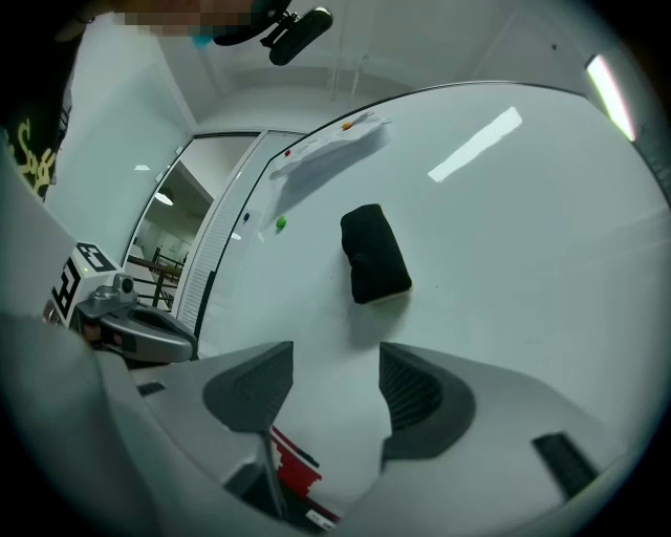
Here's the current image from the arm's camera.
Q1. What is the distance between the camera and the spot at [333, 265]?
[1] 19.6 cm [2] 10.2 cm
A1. [1] 19.6 cm

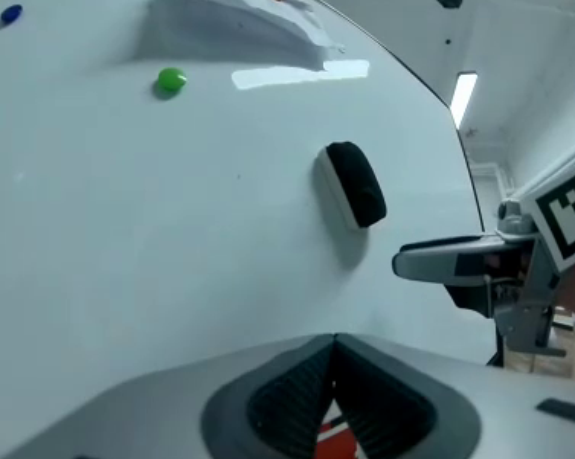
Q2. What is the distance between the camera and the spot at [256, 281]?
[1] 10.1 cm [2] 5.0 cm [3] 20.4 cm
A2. [3] 20.4 cm

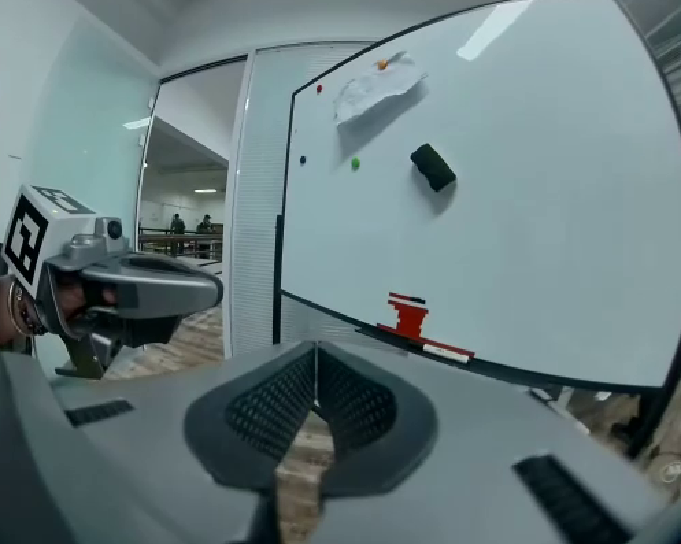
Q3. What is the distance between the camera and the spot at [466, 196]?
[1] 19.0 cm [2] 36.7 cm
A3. [2] 36.7 cm

